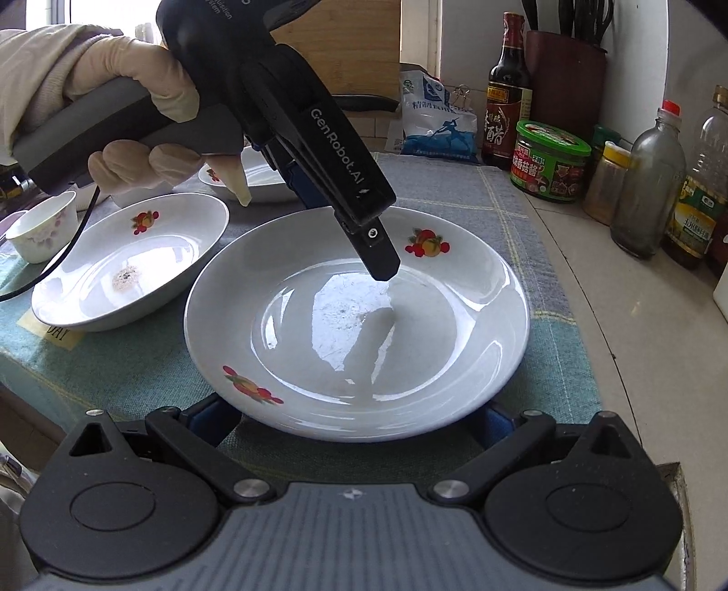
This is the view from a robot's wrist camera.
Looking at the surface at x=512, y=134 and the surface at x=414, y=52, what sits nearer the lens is the surface at x=512, y=134.
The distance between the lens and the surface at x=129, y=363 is 0.17 metres.
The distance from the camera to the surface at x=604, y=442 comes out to 0.07 metres.
